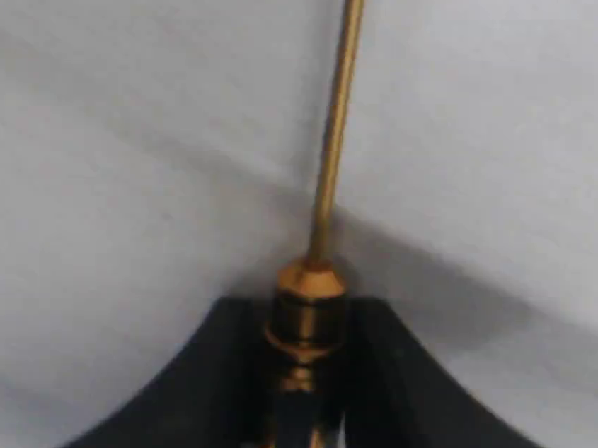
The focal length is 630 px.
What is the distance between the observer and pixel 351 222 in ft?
0.345

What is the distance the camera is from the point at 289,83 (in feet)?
0.316

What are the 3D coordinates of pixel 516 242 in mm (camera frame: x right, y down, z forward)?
(36, 3, 107)

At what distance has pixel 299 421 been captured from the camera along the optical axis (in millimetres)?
103

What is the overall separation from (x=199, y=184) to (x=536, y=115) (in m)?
0.054

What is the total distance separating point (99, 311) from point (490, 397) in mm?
72

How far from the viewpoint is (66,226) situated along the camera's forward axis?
10.4 centimetres

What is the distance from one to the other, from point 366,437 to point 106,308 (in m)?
0.057

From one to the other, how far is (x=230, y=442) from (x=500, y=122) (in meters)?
0.063

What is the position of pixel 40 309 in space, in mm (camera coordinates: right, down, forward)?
(-45, 15, 110)

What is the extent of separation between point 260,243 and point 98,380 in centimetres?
4.0

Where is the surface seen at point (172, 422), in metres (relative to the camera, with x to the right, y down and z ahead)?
(-0.015, 0.023, 0.073)

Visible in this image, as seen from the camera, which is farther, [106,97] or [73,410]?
[73,410]

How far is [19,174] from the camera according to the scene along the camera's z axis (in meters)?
0.101

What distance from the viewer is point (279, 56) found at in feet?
0.311

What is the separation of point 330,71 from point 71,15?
3.9cm

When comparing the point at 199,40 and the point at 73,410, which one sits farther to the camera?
the point at 73,410

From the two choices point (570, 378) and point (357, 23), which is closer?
point (357, 23)

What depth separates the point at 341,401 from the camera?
81 mm

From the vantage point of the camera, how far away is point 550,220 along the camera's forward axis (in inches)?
4.15

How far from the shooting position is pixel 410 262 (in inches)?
4.24
